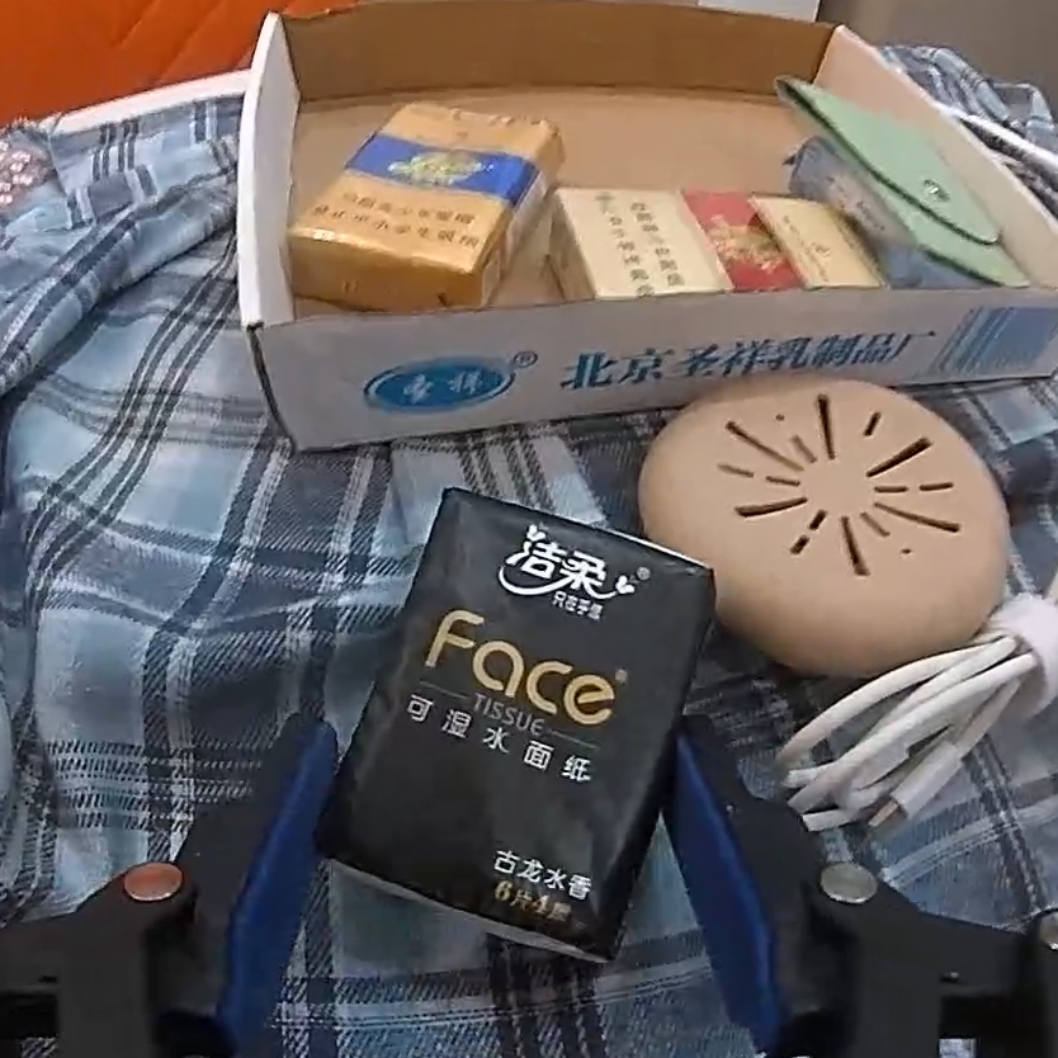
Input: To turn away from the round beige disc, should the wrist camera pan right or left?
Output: left
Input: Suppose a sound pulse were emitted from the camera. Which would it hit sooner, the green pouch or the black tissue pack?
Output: the black tissue pack
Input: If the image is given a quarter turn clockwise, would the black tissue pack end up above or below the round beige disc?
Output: above
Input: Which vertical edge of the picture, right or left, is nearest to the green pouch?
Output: right
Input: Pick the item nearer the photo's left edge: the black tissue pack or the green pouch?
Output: the black tissue pack
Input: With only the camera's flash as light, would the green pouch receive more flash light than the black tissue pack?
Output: no
